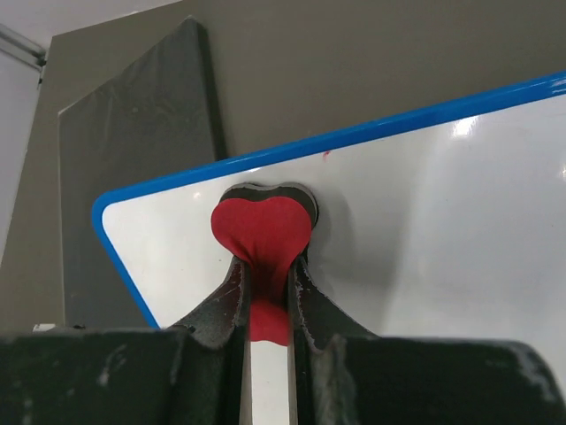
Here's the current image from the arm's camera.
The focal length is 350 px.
Input: How far into the scene is the whiteboard seen at (425,221), counting from the camera in cm? Return JSON.
Output: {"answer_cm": 13.0}
Input: Camera-to-surface at (179,131) range in cm? Return JSON.
Output: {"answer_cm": 34.0}
Input: Of the two, the red heart-shaped eraser seen at (262,232) and the surface at (113,18), which is closest to the camera? Return JSON.
Output: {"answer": "red heart-shaped eraser seen at (262,232)"}
